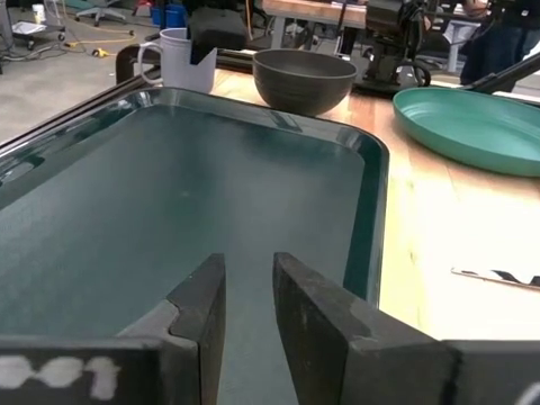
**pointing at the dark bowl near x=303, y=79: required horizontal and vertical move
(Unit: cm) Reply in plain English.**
It needs 9.9 cm to the right and 4.9 cm up.

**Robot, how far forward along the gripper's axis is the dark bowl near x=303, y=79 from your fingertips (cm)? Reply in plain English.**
Roughly 41.6 cm.

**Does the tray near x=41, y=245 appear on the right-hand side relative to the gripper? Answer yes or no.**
no

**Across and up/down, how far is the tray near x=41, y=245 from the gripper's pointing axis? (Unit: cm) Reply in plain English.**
In gripper coordinates, pointing the fingers straight at the tray near x=41, y=245 calls for a shift of 14.9 cm to the left and 6.9 cm down.

